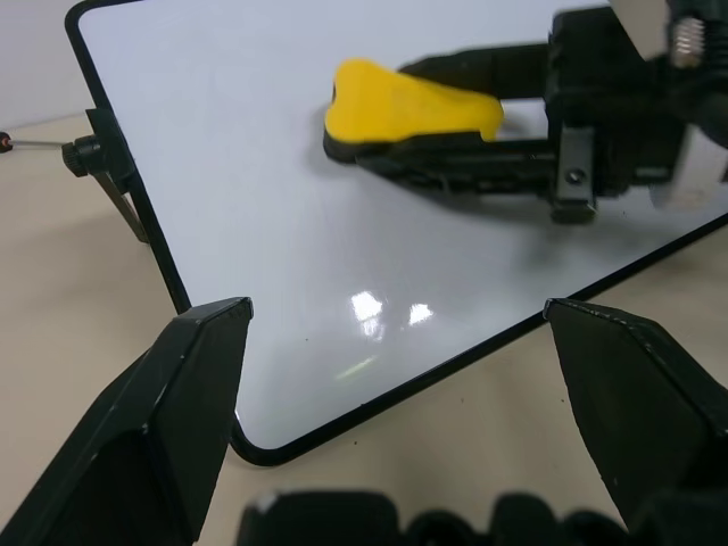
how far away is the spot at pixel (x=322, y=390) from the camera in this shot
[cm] That's 15.0 centimeters.
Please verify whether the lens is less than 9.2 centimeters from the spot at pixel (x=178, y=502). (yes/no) yes
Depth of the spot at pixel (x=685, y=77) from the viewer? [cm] I'd estimate 10.7 centimeters.
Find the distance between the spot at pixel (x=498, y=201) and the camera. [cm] It's about 18.5 centimeters away.
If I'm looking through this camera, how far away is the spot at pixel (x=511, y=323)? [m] I'd say 0.168 meters.
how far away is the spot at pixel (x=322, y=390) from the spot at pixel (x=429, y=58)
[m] Close to 0.134 meters.
